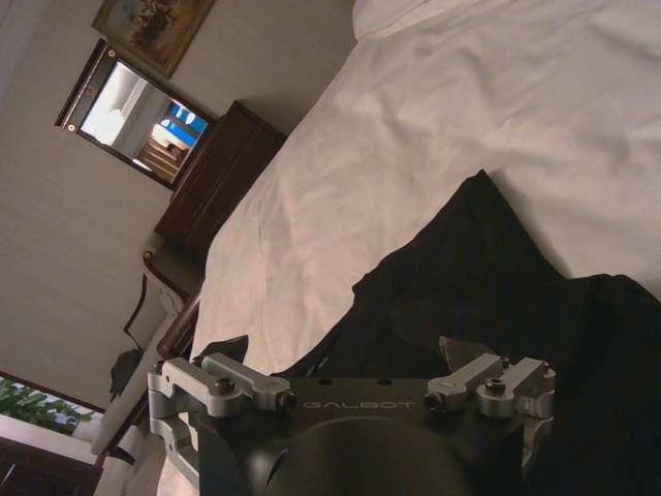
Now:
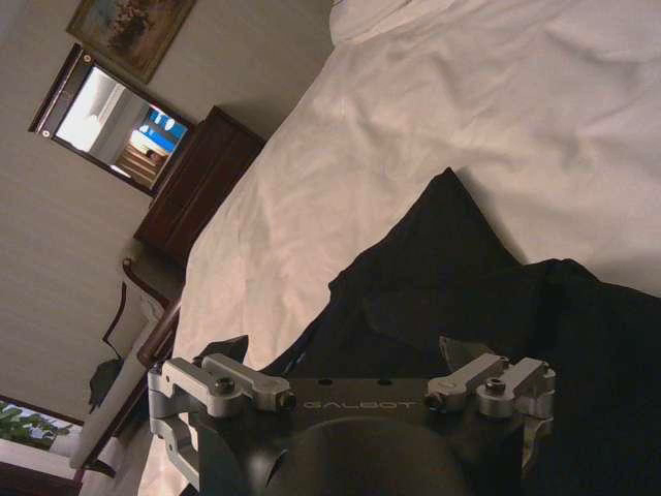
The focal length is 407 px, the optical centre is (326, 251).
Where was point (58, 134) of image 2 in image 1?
[83, 128]
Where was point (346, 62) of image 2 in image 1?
[370, 57]
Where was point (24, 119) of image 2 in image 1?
[50, 113]
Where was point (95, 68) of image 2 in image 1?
[119, 63]
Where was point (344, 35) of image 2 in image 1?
[368, 29]
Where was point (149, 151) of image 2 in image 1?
[170, 145]
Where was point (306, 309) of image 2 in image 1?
[329, 311]
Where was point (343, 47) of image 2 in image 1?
[367, 40]
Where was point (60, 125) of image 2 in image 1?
[85, 119]
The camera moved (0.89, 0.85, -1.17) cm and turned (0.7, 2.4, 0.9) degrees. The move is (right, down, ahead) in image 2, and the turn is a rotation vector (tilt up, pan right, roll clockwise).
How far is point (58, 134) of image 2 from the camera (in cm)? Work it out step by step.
Same point in image 1: (83, 128)
Lens distortion: small
Corrected for the turn = (83, 128) rotated by (-0.7, -2.4, -0.9) degrees = (58, 134)
Shift in x = 58 - 58 = 0 px, too small to triangulate
Estimated depth ≈ 302.2 cm
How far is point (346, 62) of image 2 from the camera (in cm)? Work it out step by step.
Same point in image 1: (370, 57)
Lens distortion: small
Corrected for the turn = (370, 57) rotated by (-0.7, -2.4, -0.9) degrees = (350, 63)
Shift in x = 350 - 346 = 4 px, too small to triangulate
Estimated depth ≈ 97.7 cm
